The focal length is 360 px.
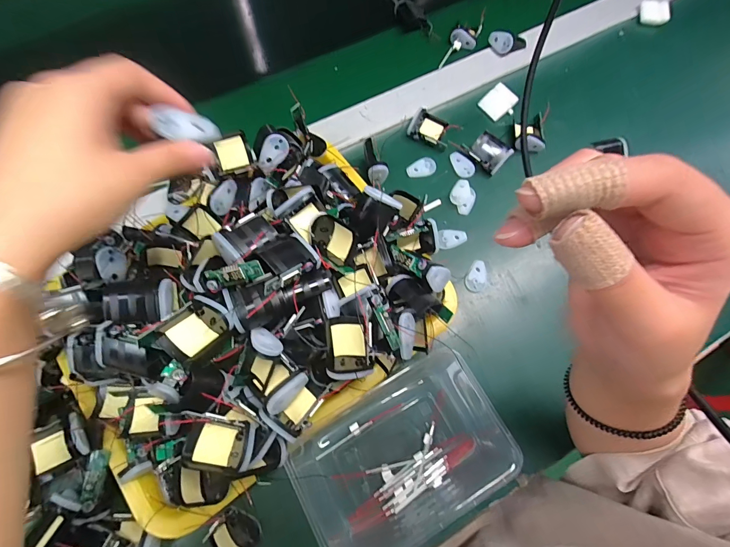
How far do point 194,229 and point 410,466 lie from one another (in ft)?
0.96

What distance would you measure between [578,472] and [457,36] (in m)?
0.52

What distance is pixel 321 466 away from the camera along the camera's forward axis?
12.72 inches

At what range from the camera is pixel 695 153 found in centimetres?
82.8

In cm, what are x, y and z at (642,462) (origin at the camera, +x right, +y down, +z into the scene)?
(18.6, 12.7, 24.1)

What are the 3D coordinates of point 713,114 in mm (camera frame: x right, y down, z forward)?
(717, -326, 738)

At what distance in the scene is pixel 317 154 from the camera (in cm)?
38.9

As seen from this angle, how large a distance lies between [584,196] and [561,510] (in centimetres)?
29.0

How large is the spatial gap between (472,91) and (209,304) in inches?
16.06

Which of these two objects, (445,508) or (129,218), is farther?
(129,218)

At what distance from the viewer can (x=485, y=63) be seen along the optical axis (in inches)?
19.05

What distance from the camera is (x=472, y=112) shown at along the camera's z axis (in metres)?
0.46

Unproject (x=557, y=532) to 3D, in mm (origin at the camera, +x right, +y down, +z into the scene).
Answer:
(148, 200, 276)

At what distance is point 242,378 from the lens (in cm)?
28.2

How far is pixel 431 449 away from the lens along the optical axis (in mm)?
324

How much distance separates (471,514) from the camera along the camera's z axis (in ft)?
1.04

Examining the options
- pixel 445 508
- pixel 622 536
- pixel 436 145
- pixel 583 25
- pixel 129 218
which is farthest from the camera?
pixel 583 25

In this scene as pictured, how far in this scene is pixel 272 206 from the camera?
296mm

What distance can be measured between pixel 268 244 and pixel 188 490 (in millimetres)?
198

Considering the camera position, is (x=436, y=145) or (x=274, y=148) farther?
(x=436, y=145)

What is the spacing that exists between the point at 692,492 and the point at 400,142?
15.69 inches

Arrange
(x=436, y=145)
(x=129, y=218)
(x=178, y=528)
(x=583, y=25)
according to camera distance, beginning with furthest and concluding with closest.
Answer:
1. (x=583, y=25)
2. (x=436, y=145)
3. (x=129, y=218)
4. (x=178, y=528)

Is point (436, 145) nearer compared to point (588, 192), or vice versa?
point (588, 192)
